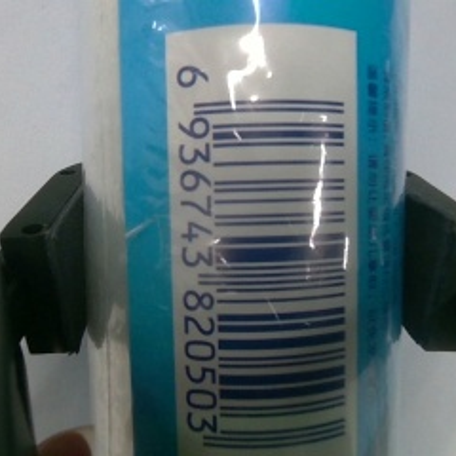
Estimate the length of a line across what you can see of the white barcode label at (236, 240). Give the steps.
Actual span: about 3.1 cm
Edge pixels: (171, 240), (356, 240)
Span in pixels = 356 - 171 = 185 px
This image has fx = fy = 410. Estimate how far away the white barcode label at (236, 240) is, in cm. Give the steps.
Depth = focal length * actual span / span in pixels = 410 * 3.1 / 185 = 6.9 cm
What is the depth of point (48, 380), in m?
0.10
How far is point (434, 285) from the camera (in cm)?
8.0
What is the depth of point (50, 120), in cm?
10.8
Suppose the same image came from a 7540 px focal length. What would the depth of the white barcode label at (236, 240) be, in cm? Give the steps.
Depth = focal length * actual span / span in pixels = 7540 * 3.1 / 185 = 126.3 cm
